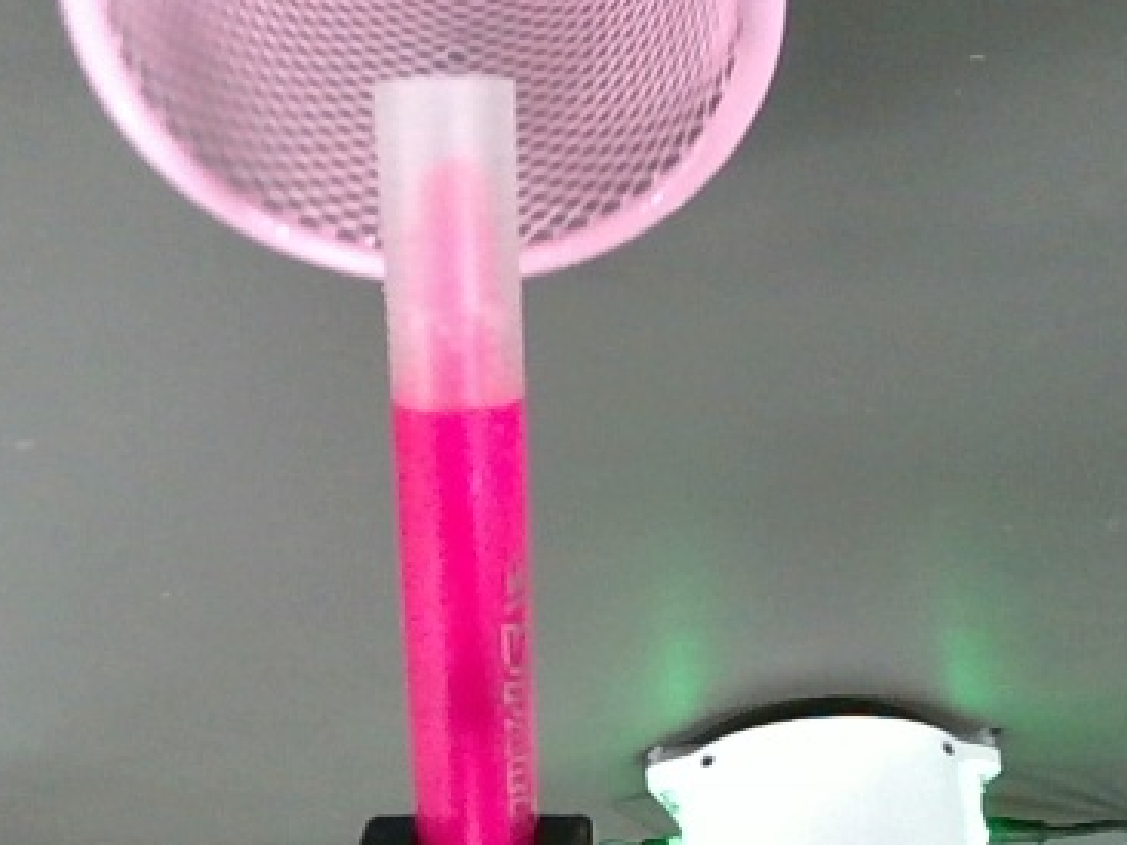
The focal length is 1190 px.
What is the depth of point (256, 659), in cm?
54.3
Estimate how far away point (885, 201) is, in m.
0.305
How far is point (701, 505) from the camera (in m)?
0.432
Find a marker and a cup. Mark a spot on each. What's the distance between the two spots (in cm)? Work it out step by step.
Marker: at (459, 566), depth ≈ 13.9 cm
Cup: at (182, 41), depth ≈ 16.8 cm
Gap in the image plane ≈ 8.3 cm
Depth gap = 16.8 - 13.9 = 2.9 cm
Distance = √(gap in the image plane² + depth gap²) = √(8.3² + 2.9²) = 8.8 cm
